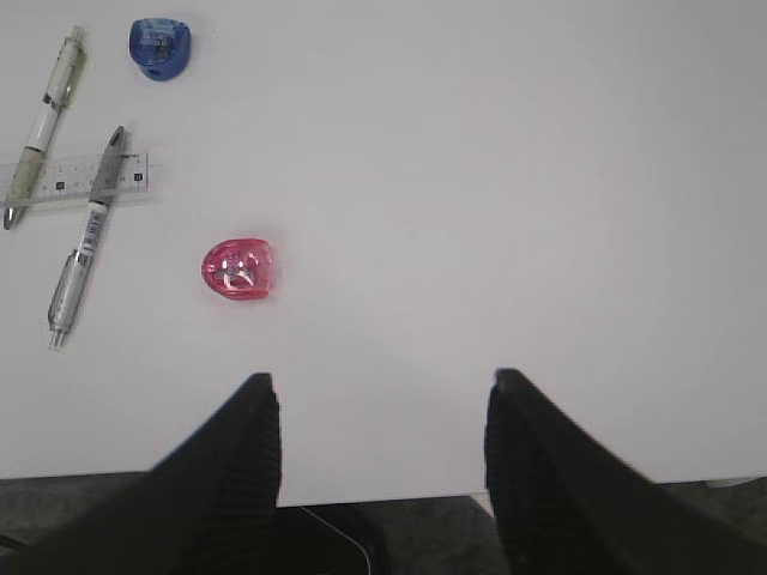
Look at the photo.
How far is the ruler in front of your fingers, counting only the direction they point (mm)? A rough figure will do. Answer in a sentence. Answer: Depth-wise, along the approach, the ruler lies in front of the fingers by 276 mm.
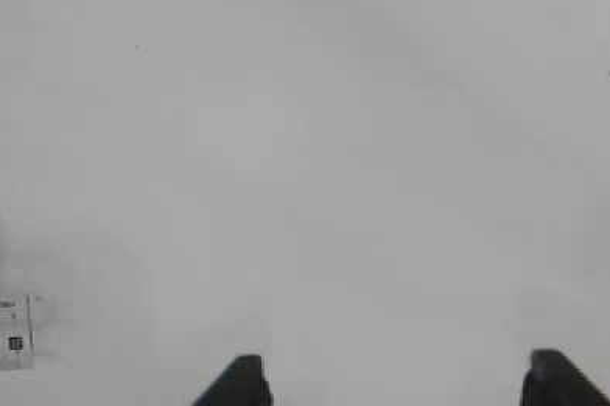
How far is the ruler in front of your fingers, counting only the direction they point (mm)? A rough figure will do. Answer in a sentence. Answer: Depth-wise, along the approach, the ruler lies in front of the fingers by 155 mm.
